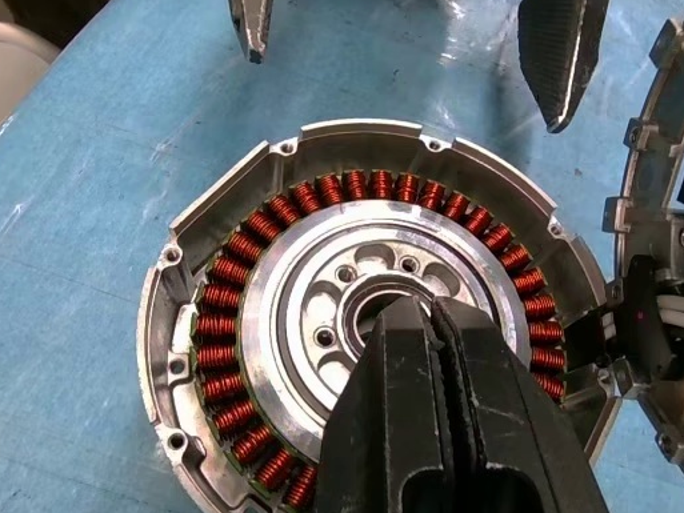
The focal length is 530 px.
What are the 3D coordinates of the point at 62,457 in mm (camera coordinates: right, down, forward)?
(-61, 44, 117)

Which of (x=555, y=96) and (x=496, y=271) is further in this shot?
(x=555, y=96)

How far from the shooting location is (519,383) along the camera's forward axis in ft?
0.229

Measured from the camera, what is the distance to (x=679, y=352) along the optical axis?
0.089 meters

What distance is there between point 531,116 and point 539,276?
84mm

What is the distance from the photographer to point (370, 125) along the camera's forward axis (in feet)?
0.387

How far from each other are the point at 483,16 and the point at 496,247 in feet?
0.391

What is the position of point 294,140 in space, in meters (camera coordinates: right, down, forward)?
(-0.011, -0.026, 0.119)

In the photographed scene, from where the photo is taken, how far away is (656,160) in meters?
0.100

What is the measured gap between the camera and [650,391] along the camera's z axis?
9.5 cm

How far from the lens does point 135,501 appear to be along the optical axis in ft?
0.378

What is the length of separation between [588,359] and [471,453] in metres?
0.061

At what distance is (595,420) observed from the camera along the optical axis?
10.3cm

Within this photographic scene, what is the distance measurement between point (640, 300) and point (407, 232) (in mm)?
48

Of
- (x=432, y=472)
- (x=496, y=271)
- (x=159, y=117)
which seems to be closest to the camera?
(x=432, y=472)

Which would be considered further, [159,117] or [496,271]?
[159,117]

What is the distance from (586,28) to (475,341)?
0.101m

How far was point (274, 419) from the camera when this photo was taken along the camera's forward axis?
96 mm

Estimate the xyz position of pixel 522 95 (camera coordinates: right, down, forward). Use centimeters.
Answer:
(6.3, -5.7, 18.4)

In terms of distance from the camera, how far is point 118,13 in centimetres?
17.2

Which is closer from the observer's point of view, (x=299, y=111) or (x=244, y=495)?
(x=244, y=495)

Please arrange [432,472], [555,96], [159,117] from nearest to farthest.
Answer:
[432,472]
[555,96]
[159,117]
